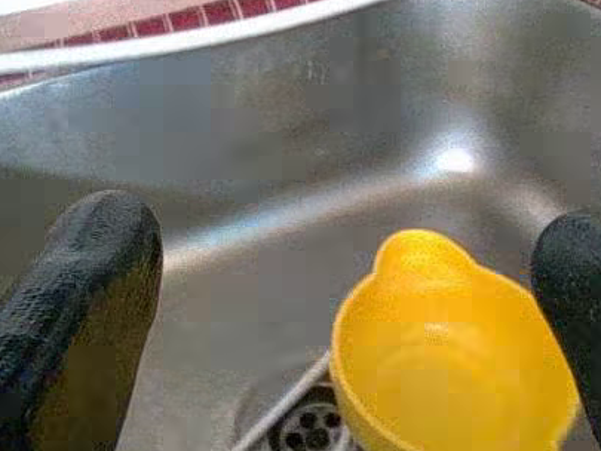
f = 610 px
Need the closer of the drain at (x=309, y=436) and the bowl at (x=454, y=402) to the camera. the bowl
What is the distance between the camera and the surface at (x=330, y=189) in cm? 38.5 cm
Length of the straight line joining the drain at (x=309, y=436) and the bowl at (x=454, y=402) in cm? 8.1 cm
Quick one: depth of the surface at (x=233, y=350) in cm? 33.2 cm
